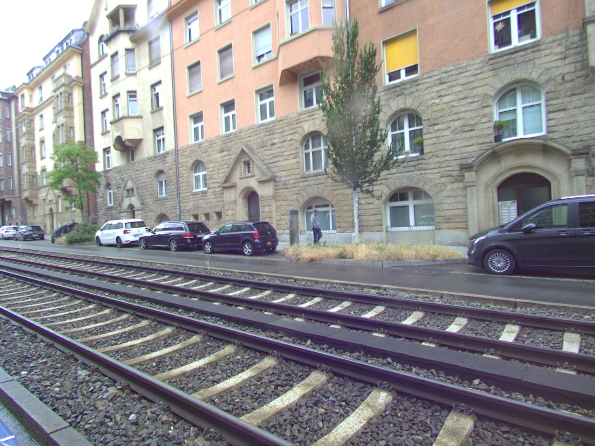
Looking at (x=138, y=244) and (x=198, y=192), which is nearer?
(x=138, y=244)

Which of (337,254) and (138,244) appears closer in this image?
(337,254)

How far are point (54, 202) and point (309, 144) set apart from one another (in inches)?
1360

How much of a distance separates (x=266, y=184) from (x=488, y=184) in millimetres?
10781

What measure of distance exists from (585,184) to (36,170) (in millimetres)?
51397

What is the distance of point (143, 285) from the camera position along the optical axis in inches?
346

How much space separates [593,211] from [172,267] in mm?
11175

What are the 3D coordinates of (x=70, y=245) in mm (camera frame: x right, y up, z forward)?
(-16450, -1548, 25711)

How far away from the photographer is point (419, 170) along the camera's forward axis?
1569 centimetres

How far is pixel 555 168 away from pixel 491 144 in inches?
83.5

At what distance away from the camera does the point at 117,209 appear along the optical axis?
31.1 metres

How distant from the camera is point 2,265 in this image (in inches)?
523

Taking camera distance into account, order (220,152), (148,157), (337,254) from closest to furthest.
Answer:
1. (337,254)
2. (220,152)
3. (148,157)

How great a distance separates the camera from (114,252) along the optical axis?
20056 millimetres

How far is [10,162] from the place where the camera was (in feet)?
159

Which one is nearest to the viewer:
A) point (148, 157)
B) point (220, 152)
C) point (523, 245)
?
point (523, 245)

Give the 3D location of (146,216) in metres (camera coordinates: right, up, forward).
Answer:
(-11.80, 0.48, 28.25)

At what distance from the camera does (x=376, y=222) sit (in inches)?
663

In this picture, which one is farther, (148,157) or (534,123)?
(148,157)

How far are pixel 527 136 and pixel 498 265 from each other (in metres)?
6.28

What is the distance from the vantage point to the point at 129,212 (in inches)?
1180

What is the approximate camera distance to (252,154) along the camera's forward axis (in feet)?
69.1

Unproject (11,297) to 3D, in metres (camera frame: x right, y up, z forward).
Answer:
(-6.56, -1.67, 8.08)
